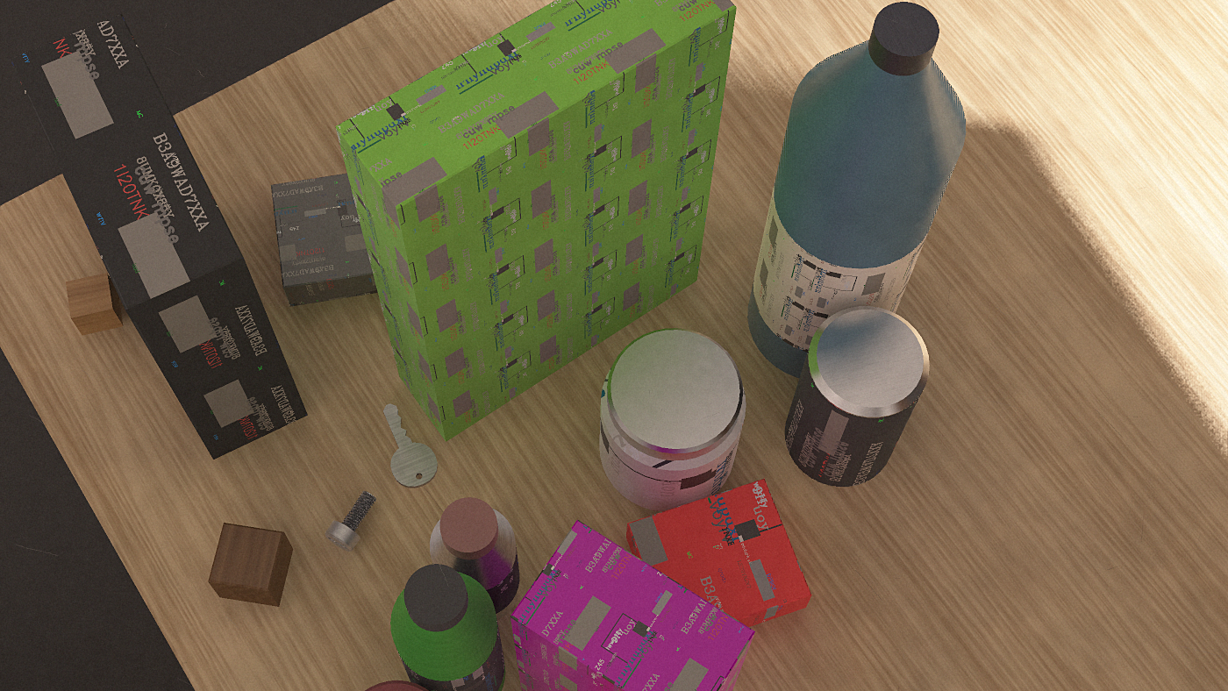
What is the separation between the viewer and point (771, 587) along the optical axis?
3.073 ft

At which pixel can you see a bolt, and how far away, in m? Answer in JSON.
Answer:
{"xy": [351, 523], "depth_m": 0.963}

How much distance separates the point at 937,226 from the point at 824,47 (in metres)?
0.152

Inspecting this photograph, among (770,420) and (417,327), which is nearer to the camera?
(417,327)

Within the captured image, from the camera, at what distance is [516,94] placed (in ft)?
2.483

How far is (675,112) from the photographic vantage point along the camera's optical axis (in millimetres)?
830

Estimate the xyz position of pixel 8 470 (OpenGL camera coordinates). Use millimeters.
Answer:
(-615, -127, -1677)

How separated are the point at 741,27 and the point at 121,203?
47.4cm

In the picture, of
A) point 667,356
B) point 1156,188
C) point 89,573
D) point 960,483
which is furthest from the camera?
point 89,573

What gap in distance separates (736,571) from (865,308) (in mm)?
167

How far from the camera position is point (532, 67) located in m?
0.763

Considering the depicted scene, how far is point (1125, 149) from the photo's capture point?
109.2 centimetres

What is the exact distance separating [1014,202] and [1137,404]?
155 mm

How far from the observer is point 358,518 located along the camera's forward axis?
0.965 meters

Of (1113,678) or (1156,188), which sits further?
(1156,188)

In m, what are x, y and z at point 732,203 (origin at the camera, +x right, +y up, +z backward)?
(0.077, 0.092, -1.070)

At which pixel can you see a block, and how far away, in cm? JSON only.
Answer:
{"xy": [94, 303], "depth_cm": 100.4}

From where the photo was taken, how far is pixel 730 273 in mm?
1049

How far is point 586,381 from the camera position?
1.017 m
